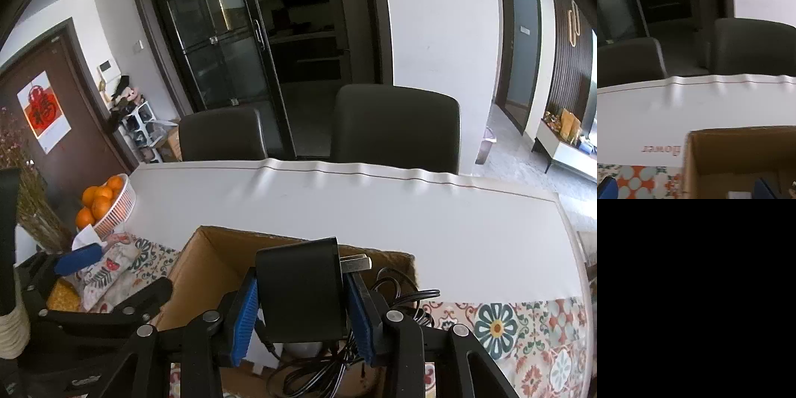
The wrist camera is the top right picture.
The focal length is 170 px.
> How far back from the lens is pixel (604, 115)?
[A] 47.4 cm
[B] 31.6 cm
[A] 47.4 cm
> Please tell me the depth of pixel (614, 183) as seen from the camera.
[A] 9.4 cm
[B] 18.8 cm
[A] 9.4 cm
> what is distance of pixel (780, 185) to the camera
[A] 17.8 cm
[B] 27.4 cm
[B] 27.4 cm
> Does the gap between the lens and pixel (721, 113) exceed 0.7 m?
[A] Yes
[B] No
[B] No
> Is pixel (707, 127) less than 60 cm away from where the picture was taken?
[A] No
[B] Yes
[B] Yes
